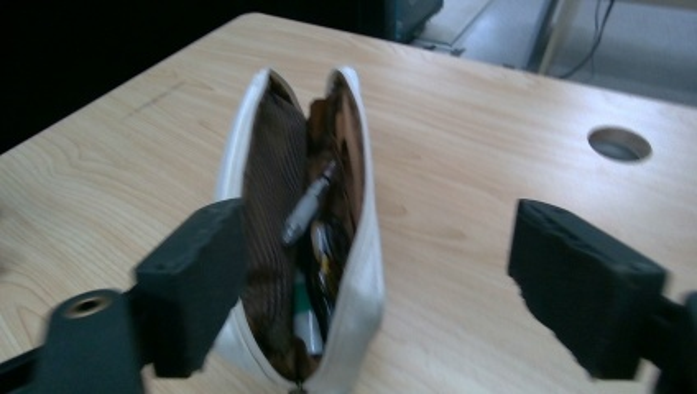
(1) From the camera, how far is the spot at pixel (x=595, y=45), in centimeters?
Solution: About 139.8 centimeters.
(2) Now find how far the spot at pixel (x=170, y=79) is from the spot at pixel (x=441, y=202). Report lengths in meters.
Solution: Somewhere around 0.390 meters.
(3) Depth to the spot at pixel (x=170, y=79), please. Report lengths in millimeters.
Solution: Around 468 millimeters.
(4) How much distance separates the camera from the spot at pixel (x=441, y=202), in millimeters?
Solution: It's roughly 297 millimeters from the lens.
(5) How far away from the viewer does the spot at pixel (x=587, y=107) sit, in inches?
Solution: Approximately 14.1 inches.
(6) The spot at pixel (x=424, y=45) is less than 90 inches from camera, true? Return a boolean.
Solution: True
